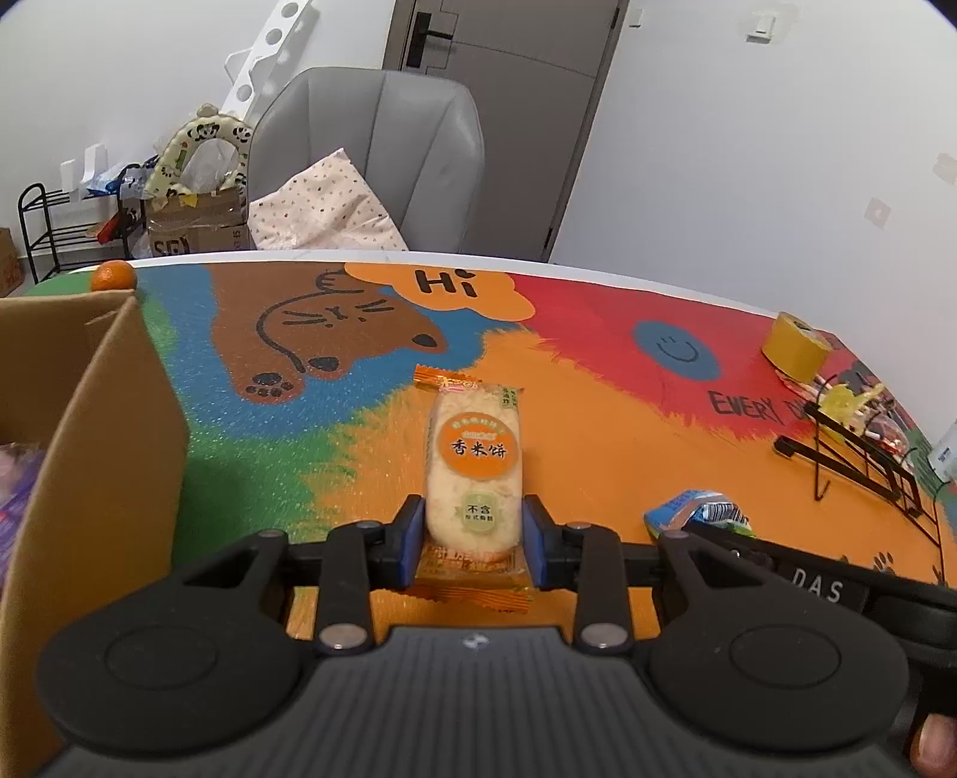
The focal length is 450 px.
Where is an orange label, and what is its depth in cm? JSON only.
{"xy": [477, 444], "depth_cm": 15.8}
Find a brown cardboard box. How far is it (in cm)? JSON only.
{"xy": [91, 371], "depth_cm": 9.5}
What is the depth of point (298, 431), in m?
0.227
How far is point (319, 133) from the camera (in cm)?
73.9
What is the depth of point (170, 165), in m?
1.047
